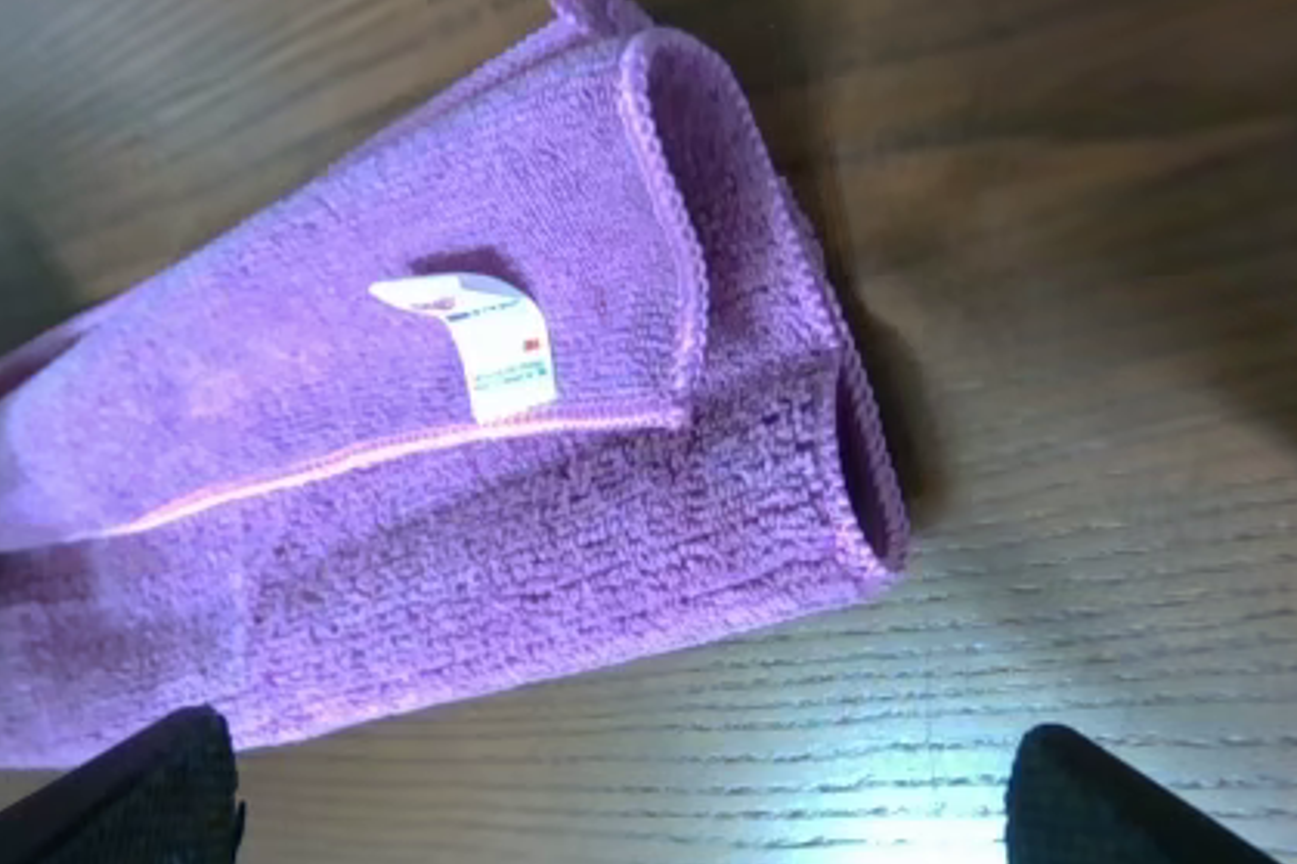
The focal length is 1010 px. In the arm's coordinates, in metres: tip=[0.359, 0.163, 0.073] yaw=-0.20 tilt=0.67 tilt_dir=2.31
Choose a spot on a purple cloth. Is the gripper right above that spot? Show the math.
Purple cloth: at (236, 518)
Spot straight below the gripper: (894, 621)
Error right in the picture ≈ -0.146 m
Error up in the picture ≈ 0.007 m
Picture right, in the arm's axes = (cos(yaw), sin(yaw)) = (cos(-0.20), sin(-0.20)) = (0.980, -0.199)
Picture up, in the arm's axes = (-sin(yaw), cos(yaw)) = (0.199, 0.980)
Move = error right · picture right + error up · picture up = -0.146 · (0.980, -0.199) + 0.007 · (0.199, 0.980) = (-0.142, 0.036) m
New position = tip + move = (0.359, 0.163) + (-0.142, 0.036) = (0.217, 0.199) m
Distance to move = √((-0.142)² + 0.036²) = 0.146 m
Lined up (within 0.02 m)? 0.146 ≥ 0.02, so no
